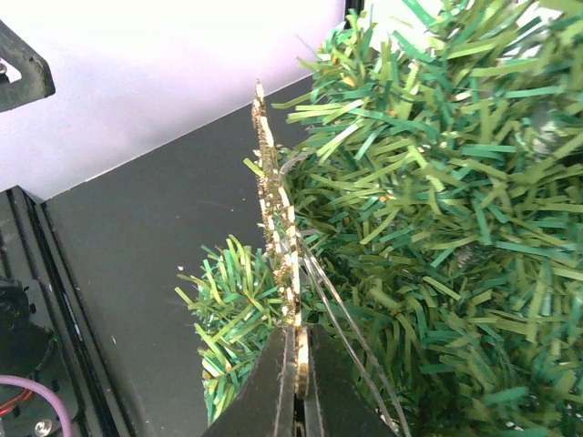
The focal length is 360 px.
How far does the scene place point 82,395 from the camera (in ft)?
1.246

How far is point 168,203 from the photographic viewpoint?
55.0cm

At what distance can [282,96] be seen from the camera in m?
0.710

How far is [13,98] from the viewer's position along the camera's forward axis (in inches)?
6.77

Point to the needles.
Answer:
(437,227)

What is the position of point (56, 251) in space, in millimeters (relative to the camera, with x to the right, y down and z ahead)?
(-336, 47, 512)

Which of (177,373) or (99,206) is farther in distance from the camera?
(99,206)

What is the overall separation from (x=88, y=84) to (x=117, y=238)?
9.95 inches

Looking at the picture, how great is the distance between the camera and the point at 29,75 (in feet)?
0.514

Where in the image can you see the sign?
[278, 233]

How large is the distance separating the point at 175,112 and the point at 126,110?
9.1cm

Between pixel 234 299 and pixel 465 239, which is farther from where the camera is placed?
pixel 234 299

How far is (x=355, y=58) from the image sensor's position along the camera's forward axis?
0.350 feet

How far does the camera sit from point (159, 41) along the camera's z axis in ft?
1.901

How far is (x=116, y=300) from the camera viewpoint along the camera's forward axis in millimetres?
456

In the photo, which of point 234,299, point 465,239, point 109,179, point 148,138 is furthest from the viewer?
point 148,138

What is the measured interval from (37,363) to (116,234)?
7.61 inches

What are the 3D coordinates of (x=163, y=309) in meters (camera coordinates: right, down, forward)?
(-0.155, 0.112, 0.444)

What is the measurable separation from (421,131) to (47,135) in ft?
2.100
